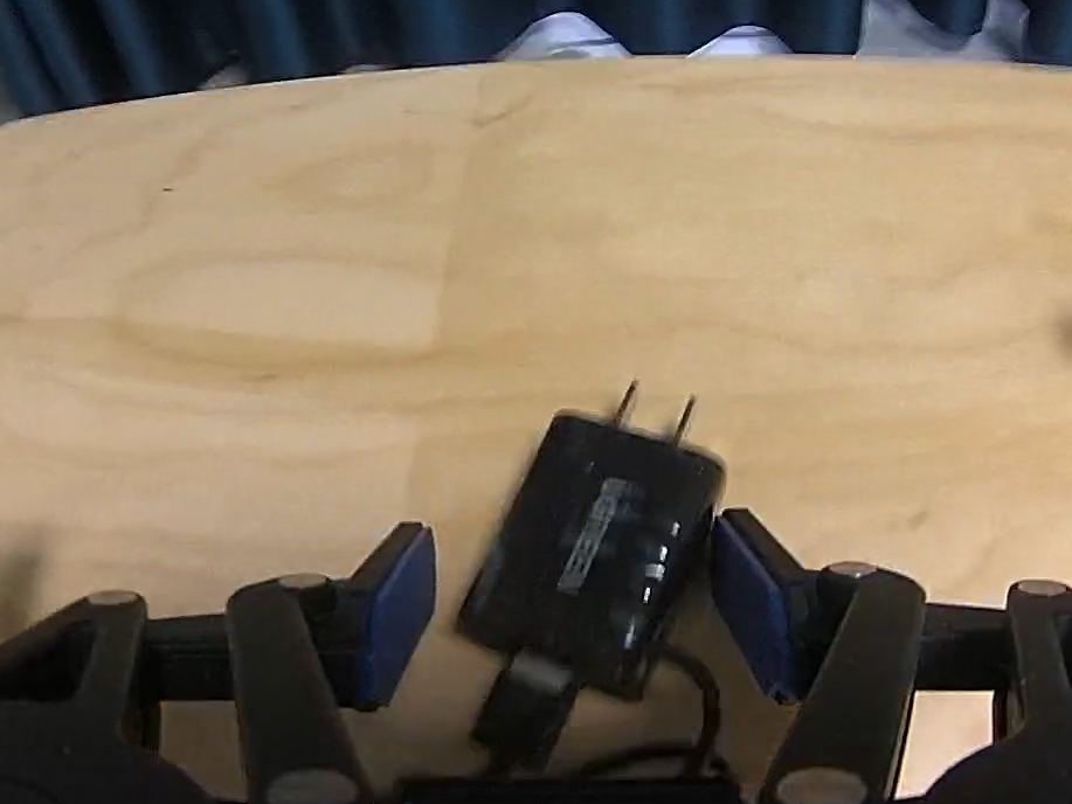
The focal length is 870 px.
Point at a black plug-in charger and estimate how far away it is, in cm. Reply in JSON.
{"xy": [590, 563], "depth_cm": 14.5}
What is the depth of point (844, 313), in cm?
20.1
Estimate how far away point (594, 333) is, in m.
0.205
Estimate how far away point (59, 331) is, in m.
0.224
